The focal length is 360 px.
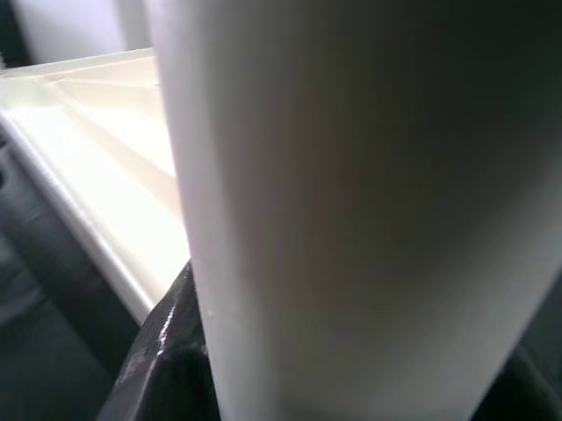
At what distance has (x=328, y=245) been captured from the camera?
49 millimetres

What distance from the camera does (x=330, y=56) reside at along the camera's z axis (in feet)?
0.130

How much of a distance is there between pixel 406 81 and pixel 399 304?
0.032m

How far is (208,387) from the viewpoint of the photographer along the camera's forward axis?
0.061m

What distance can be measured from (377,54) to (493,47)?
0.041 ft

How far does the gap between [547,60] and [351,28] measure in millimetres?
22

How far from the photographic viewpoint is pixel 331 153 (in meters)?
0.044

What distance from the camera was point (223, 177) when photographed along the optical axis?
2.01 inches

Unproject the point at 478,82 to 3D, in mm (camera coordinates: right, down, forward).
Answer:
(22, -14, 39)

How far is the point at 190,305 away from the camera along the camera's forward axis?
2.52 inches

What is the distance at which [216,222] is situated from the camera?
0.055 meters

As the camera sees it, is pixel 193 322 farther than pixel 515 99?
Yes

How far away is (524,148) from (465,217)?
0.011 meters

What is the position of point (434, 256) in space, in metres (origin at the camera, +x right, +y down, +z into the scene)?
(0.021, 0.007, 0.049)

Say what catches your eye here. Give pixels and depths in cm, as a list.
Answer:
- leg (350, 219): 4.7 cm

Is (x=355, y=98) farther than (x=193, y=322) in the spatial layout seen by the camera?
No

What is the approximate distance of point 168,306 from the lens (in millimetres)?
65
